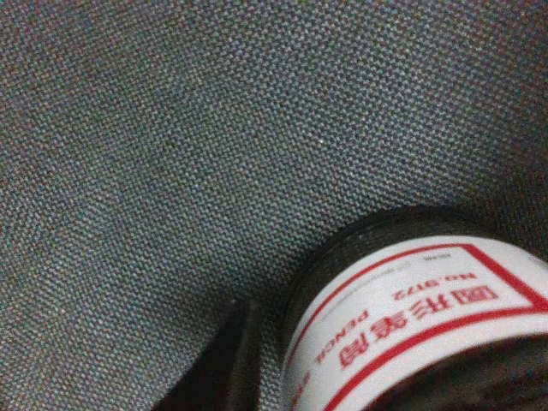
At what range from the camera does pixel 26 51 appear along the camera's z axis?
13.8 cm

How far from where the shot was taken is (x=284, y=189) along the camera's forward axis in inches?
5.67

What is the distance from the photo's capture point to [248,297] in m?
0.150

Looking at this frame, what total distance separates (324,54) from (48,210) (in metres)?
0.087

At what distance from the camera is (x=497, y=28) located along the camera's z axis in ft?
0.444

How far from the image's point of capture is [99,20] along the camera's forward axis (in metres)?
0.137

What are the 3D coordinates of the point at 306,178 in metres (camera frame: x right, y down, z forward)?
(0.008, -0.008, 0.143)

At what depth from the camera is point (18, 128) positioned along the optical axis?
142mm

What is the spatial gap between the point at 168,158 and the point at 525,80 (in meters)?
0.097

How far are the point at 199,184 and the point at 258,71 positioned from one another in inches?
1.36

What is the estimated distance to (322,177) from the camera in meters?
0.143

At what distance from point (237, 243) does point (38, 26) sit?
0.078 metres

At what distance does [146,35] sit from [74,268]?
0.068 metres

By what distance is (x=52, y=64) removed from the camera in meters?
0.139

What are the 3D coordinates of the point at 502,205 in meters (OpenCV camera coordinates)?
(0.061, -0.001, 0.143)

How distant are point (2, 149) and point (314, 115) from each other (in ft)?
0.281

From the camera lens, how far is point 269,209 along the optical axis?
0.476ft

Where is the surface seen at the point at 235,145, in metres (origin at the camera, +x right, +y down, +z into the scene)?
(-0.012, -0.017, 0.142)
